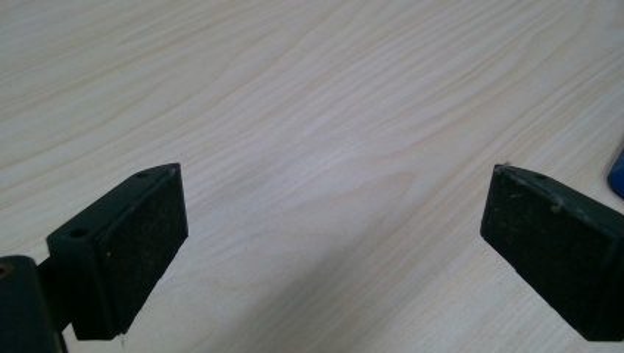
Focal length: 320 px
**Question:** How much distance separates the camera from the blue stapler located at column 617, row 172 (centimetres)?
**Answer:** Approximately 17.2 cm.

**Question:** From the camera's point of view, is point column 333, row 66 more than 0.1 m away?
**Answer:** Yep.

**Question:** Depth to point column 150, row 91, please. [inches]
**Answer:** Approximately 7.8 in.

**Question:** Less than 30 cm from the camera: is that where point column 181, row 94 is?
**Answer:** Yep.

